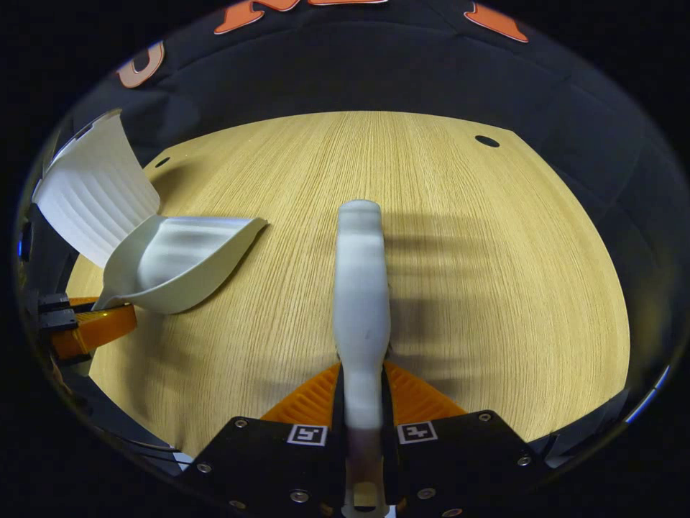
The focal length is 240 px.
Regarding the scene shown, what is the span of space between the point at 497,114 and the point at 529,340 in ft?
1.766

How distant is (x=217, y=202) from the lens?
0.929ft

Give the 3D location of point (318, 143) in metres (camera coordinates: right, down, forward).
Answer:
(-0.046, -0.221, 0.341)

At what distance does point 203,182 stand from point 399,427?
43.5 cm

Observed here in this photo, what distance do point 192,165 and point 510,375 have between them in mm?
617

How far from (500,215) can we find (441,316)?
165 millimetres

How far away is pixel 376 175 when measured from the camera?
0.279m

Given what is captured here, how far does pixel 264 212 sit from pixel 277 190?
0.151 ft

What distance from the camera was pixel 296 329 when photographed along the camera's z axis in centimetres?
17.6

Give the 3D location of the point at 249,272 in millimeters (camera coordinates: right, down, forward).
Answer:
(-93, 14, 210)

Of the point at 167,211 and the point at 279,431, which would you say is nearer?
the point at 279,431

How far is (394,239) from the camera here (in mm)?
219

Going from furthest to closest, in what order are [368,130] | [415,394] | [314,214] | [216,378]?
[368,130] → [314,214] → [216,378] → [415,394]

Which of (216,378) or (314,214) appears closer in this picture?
(216,378)

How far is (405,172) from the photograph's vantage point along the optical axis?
280 mm

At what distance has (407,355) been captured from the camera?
6.18 inches

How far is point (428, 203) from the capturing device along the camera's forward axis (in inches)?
9.57

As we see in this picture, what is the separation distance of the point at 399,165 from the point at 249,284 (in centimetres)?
25.8

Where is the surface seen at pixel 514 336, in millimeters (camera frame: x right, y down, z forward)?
(147, 75, 149)

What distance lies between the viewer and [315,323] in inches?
6.98

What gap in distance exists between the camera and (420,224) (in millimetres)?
227

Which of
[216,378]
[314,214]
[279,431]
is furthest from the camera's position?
[314,214]

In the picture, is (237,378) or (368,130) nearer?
(237,378)
